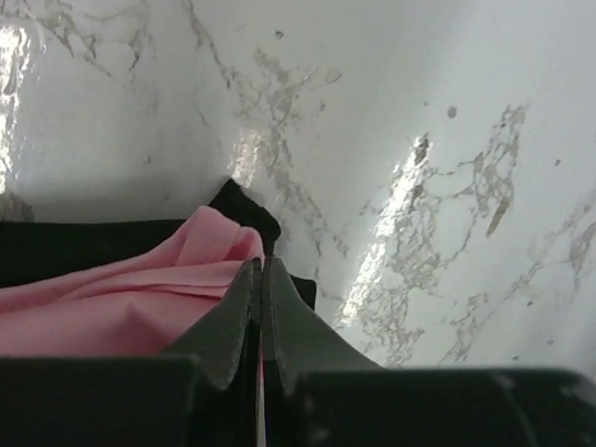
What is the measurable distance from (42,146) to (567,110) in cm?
21.2

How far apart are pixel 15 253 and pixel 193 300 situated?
5.9 centimetres

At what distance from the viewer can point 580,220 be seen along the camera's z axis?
0.841 ft

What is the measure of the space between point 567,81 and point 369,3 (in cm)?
10.0

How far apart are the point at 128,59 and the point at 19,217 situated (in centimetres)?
6.5

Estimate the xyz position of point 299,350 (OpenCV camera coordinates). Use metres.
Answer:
(0.000, 0.021, 0.085)

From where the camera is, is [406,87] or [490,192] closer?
[406,87]

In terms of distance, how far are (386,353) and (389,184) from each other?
0.300 ft

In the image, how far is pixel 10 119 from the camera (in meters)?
0.15

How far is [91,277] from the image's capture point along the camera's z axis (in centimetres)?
16.0

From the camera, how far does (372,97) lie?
0.19 meters

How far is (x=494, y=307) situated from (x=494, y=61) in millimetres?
127

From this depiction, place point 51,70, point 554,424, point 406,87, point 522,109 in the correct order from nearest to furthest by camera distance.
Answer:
point 554,424 < point 51,70 < point 406,87 < point 522,109

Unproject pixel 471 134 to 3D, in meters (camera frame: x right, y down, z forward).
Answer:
(0.072, -0.037, 0.212)

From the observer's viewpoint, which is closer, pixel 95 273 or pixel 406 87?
pixel 95 273

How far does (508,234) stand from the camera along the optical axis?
244 mm

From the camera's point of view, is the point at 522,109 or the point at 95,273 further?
the point at 522,109

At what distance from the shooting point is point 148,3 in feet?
0.49

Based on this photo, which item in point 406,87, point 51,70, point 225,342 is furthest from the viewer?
point 406,87

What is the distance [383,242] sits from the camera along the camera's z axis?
22.1 centimetres

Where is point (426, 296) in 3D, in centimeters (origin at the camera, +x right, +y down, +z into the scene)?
(6.1, 3.5, 24.4)

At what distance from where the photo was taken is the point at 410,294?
240 millimetres

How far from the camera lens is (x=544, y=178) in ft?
0.77
